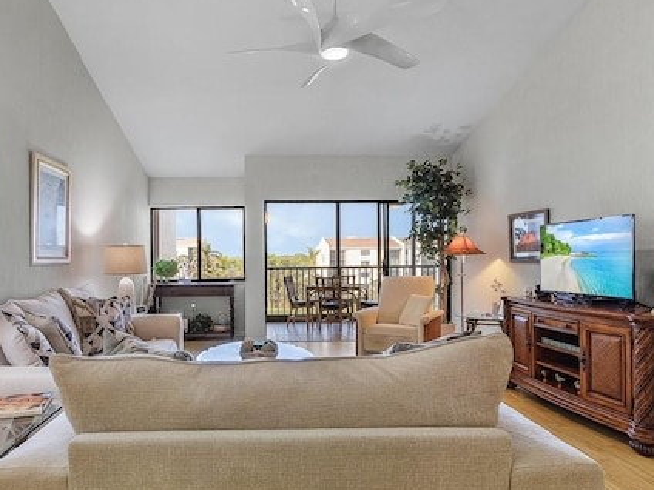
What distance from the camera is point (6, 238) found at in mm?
3042

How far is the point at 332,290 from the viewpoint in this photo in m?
7.10

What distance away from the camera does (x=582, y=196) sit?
4104 millimetres

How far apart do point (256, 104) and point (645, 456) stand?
4340mm

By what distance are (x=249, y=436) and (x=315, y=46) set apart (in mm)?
2688

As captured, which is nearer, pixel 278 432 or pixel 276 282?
pixel 278 432

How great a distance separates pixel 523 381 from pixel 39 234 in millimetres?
3918

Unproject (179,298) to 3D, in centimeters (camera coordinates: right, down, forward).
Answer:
(-213, 76, 684)

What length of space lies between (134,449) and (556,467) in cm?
93

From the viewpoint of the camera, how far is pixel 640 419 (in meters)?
2.90

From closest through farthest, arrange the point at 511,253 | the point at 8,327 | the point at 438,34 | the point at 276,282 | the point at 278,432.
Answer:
the point at 278,432, the point at 8,327, the point at 438,34, the point at 511,253, the point at 276,282

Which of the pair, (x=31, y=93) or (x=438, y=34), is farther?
(x=438, y=34)

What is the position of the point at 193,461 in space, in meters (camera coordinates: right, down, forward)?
(-0.30, 0.48, 1.05)

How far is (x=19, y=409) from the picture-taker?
1.59m

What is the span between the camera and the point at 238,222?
7382 millimetres

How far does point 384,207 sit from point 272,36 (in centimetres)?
359

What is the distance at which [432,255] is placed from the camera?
6142 mm

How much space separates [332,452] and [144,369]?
1.56ft

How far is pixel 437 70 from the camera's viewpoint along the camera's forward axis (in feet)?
15.8

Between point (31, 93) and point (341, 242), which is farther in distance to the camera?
point (341, 242)

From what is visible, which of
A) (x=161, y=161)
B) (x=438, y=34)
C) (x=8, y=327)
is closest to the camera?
(x=8, y=327)

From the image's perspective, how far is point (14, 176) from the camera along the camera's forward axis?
124 inches

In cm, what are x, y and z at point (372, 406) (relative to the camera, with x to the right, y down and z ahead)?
(10, 38, 116)
